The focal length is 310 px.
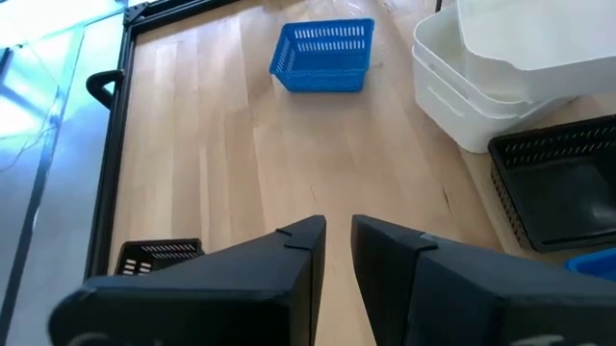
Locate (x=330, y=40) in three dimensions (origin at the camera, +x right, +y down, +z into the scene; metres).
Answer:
(0.034, -0.232, 0.533)

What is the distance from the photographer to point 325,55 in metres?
0.555

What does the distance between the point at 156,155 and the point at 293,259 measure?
541 mm

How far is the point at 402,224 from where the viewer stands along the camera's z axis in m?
0.390

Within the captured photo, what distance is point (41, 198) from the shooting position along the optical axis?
1.518m

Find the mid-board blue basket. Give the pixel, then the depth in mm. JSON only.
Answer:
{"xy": [323, 56], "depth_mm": 556}

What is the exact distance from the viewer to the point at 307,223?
0.095 metres

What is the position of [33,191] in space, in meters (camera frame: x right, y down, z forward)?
(-1.402, 0.079, 1.556)

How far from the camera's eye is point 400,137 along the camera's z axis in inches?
17.88

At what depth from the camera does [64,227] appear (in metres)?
1.391

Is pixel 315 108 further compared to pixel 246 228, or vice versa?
pixel 315 108

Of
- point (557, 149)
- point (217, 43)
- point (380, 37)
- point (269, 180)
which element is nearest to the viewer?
point (557, 149)

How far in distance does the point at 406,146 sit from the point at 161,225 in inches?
14.79

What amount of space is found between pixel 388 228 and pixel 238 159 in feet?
1.416

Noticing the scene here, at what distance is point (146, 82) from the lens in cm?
64.2

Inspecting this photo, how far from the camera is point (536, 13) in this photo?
35.4cm

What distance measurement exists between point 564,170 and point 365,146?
0.242m

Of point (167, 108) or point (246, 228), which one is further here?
point (167, 108)
